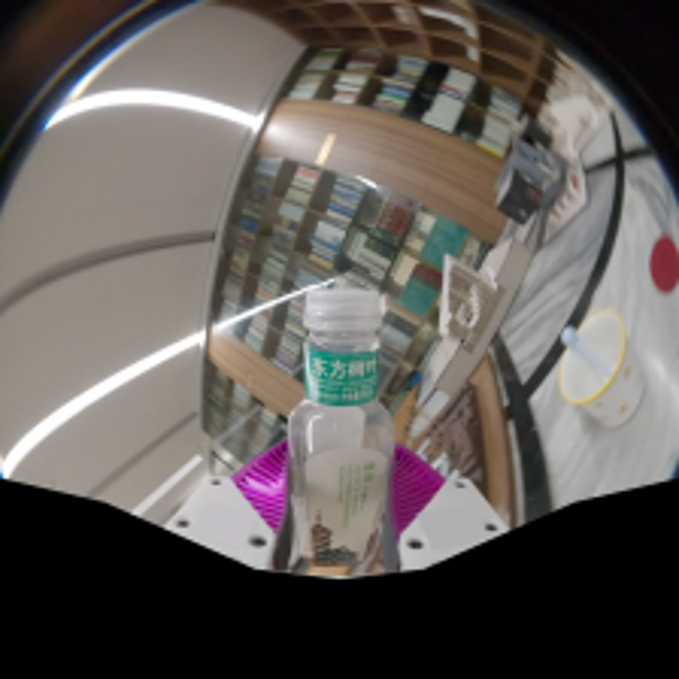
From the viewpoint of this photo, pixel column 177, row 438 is 4.22 m away.
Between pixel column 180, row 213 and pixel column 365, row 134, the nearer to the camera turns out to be pixel column 365, row 134.
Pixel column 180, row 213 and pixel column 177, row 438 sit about 4.13 m from each other.
